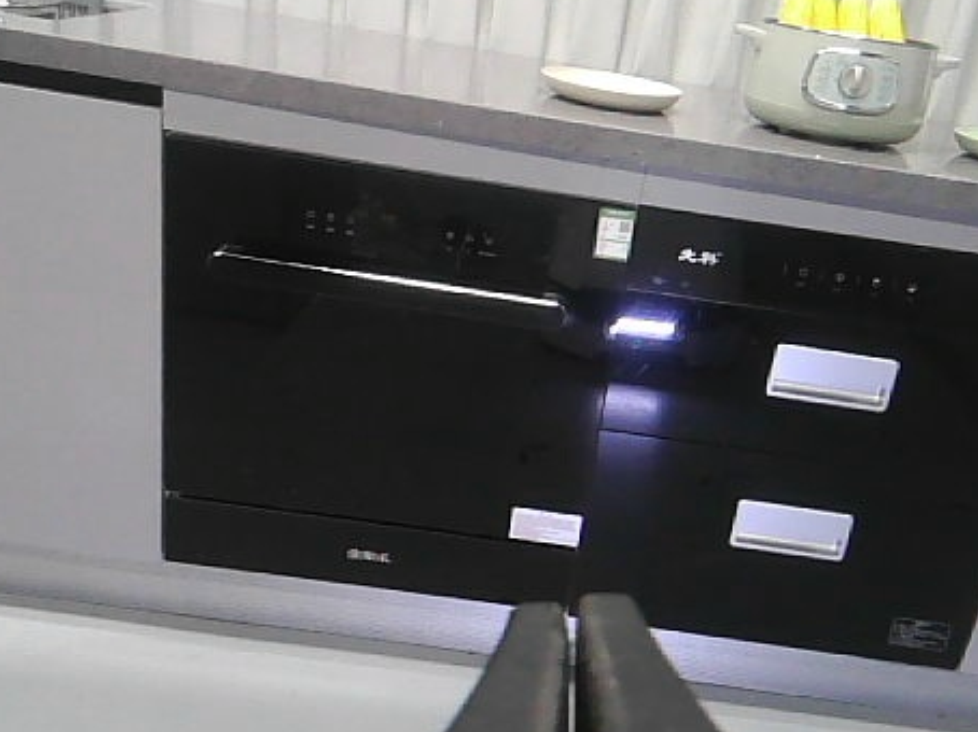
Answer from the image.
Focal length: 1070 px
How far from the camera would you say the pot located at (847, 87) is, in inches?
52 inches
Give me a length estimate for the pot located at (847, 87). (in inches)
9 inches
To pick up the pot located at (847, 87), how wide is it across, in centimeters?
12 centimeters
